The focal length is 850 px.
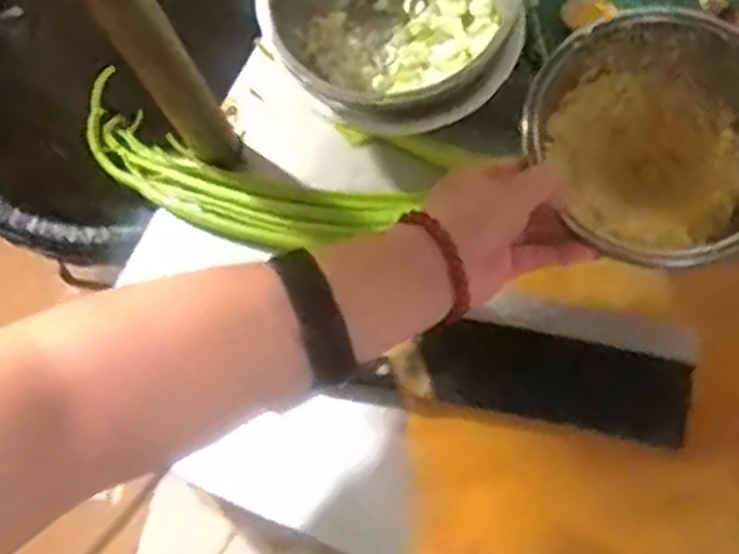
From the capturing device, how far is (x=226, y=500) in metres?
1.385

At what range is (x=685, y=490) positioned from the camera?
58.8 cm

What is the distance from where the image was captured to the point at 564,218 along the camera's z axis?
52.4 cm

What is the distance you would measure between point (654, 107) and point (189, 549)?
106.3cm

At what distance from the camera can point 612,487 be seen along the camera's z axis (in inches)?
22.99

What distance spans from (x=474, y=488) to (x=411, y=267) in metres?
0.209

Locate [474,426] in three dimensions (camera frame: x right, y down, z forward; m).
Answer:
(0.077, 0.107, 0.611)

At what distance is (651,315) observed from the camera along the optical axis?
612 mm

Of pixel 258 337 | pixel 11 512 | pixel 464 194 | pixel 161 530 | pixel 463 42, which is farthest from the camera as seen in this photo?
pixel 161 530

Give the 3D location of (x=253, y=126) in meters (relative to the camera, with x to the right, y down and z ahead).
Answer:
(-0.100, -0.134, 0.767)

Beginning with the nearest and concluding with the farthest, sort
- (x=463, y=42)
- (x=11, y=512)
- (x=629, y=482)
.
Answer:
(x=11, y=512) → (x=629, y=482) → (x=463, y=42)

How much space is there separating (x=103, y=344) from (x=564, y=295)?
357mm

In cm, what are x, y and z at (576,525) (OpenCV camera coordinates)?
(14.3, 17.0, 57.9)

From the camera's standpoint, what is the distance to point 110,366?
0.383m

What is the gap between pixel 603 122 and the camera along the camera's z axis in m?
0.589

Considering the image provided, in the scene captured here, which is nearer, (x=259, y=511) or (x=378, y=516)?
(x=378, y=516)

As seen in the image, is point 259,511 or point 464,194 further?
point 259,511

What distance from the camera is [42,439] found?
1.187 feet

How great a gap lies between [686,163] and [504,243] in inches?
6.80

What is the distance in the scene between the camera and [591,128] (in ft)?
1.928

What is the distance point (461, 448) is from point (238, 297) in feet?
0.852

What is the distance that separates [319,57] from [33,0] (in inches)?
21.81

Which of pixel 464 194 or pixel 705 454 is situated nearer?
pixel 464 194
